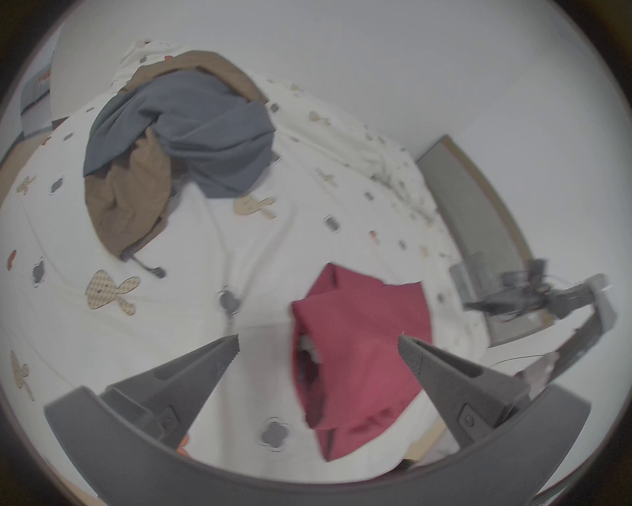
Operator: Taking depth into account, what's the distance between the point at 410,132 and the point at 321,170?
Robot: about 41.2 in
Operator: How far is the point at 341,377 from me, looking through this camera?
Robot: about 6.4 in
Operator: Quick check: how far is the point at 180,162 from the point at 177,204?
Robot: about 2.6 in
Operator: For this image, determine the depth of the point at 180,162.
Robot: about 8.1 in
